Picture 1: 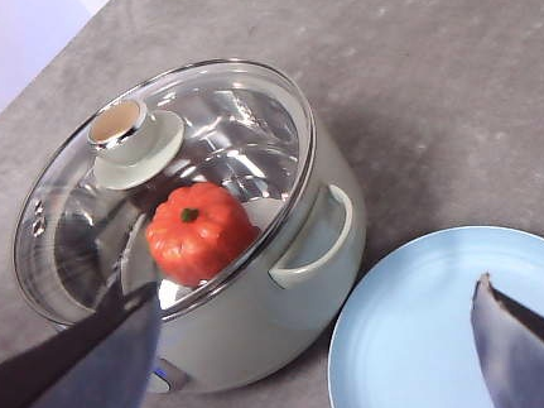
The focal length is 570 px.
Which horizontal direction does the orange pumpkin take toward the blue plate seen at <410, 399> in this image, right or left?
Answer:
right
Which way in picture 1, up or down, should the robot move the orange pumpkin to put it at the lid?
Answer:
up
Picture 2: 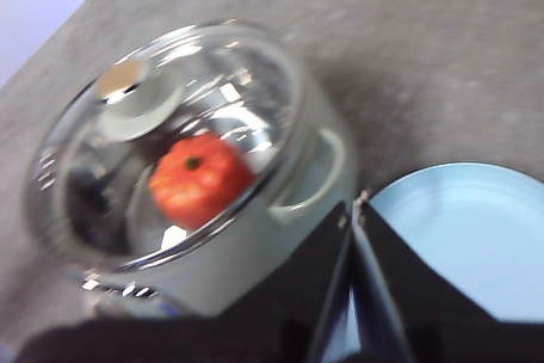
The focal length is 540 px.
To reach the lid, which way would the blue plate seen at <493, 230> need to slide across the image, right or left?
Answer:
left
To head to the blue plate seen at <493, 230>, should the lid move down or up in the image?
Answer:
down
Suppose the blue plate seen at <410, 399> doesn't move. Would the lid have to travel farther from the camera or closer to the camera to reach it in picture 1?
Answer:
closer
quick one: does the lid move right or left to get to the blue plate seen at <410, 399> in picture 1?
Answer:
right
